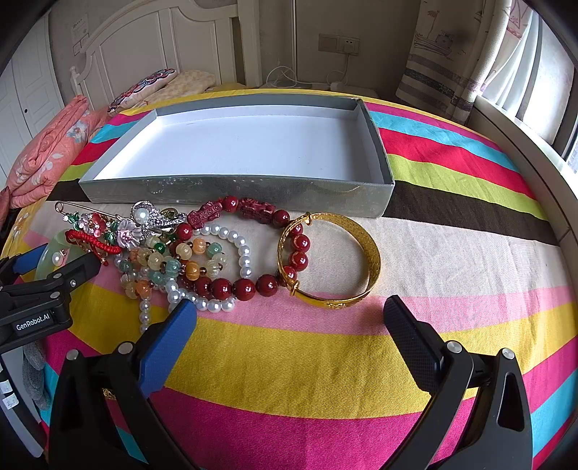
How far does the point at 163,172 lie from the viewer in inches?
7.42

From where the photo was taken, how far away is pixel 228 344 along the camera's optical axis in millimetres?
103

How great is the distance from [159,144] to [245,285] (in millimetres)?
234

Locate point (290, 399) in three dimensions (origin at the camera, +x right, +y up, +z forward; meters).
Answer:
(0.000, -0.077, 0.086)

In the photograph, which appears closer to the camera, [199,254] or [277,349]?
[277,349]

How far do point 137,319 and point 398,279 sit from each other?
0.163m

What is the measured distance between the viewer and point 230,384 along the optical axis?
0.297 feet

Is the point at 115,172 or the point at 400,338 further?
the point at 115,172

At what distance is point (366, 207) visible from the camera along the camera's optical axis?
0.142 m

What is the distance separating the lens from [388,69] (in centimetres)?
70.1

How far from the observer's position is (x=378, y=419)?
0.077 meters

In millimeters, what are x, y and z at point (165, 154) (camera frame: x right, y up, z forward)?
(-139, 94, 208)

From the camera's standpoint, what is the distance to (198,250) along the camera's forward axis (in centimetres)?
12.4

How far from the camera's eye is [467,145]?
242mm

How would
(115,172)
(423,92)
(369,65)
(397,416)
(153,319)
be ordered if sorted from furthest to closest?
1. (369,65)
2. (423,92)
3. (115,172)
4. (153,319)
5. (397,416)

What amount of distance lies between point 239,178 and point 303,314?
8.8 centimetres

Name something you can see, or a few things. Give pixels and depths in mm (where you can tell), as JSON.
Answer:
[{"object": "box", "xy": [234, 191], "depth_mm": 142}, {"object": "window", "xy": [534, 73]}]

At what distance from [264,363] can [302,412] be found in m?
0.032
